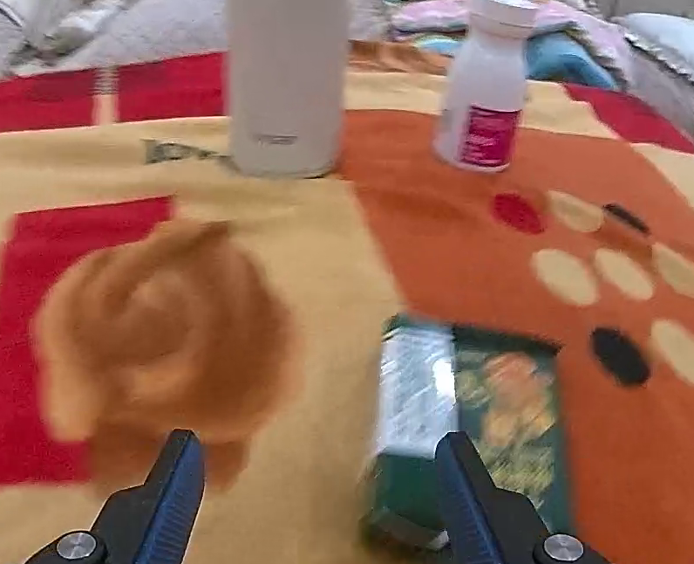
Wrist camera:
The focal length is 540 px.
> Compute the depth difference, pixel (110, 285) minus pixel (517, 498).
A: 19.7 cm
B: 12.0 cm
B
> Identify the one closer to the camera: pixel (392, 328) or pixel (466, 550).
A: pixel (392, 328)
B: pixel (466, 550)
B
> Between pixel (110, 285) and pixel (466, 550), how far is it?
A: 12.7 cm
B: 18.0 cm
B
> In this picture, how far from the camera is pixel (130, 125)?
A: 30.7 cm
B: 51.5 cm
C: 86.3 cm
D: 144.7 cm
A
> Depth estimate for pixel (130, 336), please.
A: 9.9 cm
B: 19.2 cm
C: 37.3 cm
B
